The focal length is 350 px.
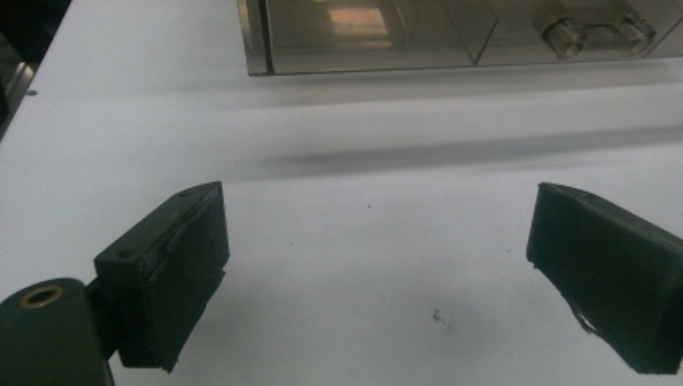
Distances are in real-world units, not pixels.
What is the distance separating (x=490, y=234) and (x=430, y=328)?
0.04 m

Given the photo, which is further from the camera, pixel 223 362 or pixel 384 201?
pixel 384 201

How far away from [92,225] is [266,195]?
0.06m

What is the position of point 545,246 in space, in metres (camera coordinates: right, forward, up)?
(0.050, 0.086, -0.013)

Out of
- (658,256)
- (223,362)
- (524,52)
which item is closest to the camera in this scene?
(658,256)

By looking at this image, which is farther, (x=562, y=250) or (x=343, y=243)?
(x=343, y=243)

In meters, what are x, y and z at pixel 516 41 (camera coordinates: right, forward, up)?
(0.061, 0.121, 0.053)

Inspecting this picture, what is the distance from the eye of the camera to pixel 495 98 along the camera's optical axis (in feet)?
0.59

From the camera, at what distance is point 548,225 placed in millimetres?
84

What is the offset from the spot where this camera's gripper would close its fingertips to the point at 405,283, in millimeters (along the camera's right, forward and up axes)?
(12, 9, -29)

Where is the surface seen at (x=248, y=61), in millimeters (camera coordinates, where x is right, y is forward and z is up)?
(-30, 112, 42)

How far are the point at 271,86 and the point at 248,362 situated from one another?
0.413ft

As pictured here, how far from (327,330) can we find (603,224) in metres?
0.08

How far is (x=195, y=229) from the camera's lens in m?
0.07

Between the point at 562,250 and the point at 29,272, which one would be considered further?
the point at 29,272

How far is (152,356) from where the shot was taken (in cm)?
6.3

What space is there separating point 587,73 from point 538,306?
151mm

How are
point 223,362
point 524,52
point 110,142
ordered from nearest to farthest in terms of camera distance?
point 223,362 → point 524,52 → point 110,142

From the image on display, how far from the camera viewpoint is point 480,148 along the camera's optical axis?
15.9cm

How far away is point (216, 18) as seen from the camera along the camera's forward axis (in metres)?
0.20

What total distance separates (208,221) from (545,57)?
129 mm

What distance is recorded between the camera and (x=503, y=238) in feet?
0.44

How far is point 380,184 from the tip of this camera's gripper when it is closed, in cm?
3.4

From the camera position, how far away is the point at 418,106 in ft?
0.56

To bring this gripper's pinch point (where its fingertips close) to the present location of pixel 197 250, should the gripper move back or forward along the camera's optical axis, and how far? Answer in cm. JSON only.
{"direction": "back", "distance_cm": 3.7}

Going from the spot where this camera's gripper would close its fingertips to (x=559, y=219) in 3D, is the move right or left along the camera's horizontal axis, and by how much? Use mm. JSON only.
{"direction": "right", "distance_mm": 40}

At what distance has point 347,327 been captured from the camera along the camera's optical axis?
0.367 ft
